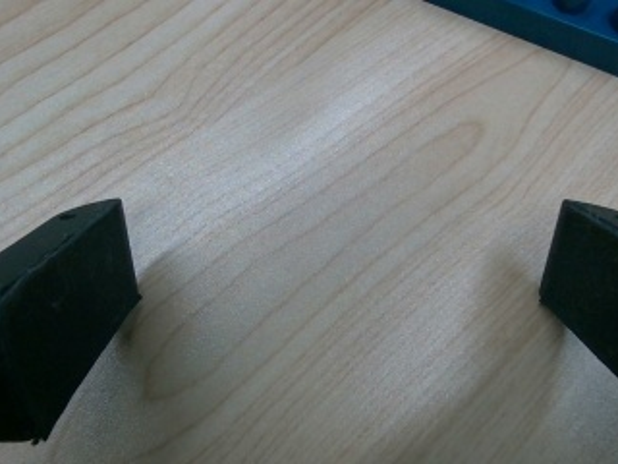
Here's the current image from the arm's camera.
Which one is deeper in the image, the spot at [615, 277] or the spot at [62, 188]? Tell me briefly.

The spot at [62, 188] is deeper.

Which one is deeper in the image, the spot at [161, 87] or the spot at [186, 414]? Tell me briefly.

The spot at [161, 87] is deeper.

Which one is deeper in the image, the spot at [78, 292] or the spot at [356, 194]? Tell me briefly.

The spot at [356, 194] is deeper.

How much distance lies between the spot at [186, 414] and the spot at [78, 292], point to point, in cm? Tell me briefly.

Straight line: 3.8 cm.

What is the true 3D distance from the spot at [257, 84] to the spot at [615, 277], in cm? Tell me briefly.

About 9.5 cm apart.

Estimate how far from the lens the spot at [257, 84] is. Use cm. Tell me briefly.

Estimated at 11.7 cm.

